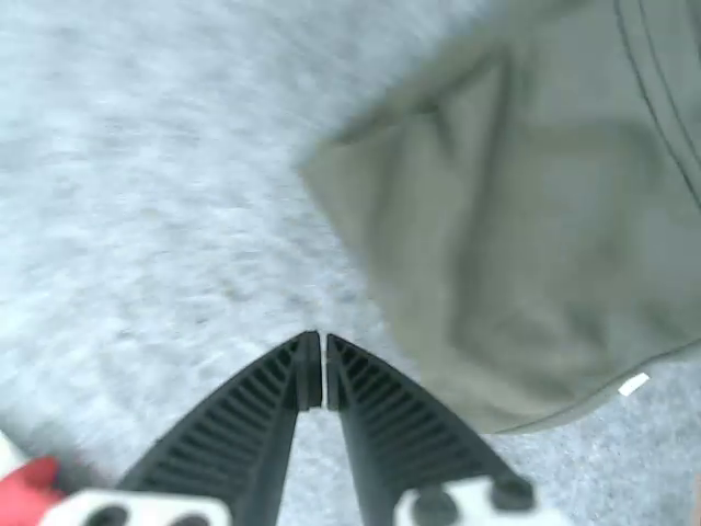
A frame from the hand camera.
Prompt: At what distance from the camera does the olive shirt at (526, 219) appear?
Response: 8.9 in

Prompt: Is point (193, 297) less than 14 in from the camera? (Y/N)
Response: Y

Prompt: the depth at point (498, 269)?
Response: 9.1 in

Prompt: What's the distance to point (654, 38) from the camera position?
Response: 8.1 in

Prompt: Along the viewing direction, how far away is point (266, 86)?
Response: 8.4 in

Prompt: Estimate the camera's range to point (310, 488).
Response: 10.1 in

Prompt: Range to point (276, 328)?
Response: 9.4 in

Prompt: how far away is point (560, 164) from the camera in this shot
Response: 8.6 in

